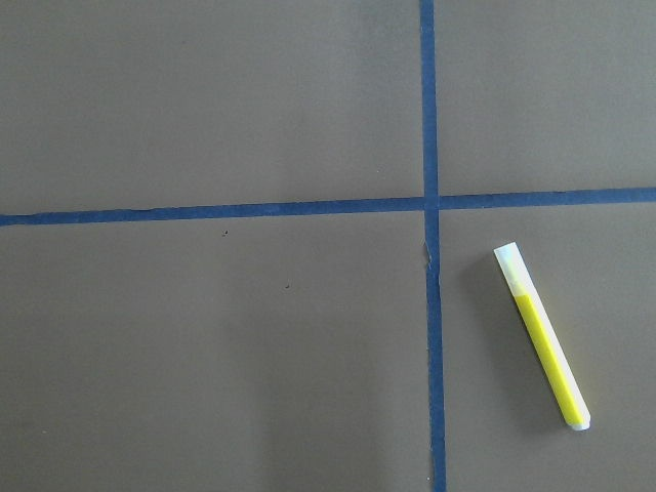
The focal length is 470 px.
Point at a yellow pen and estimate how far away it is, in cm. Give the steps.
Pixel: (572, 405)
Edges: (505, 245), (583, 430)
Span in pixels = sqrt((583 - 505)^2 + (430 - 245)^2) = 201 px
True span: about 13.3 cm
Depth = focal length * true span / span in pixels = 470 * 13.3 / 201 = 31.1 cm
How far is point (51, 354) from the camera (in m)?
0.388
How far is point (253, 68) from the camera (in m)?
0.374
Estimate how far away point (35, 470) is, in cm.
38.5
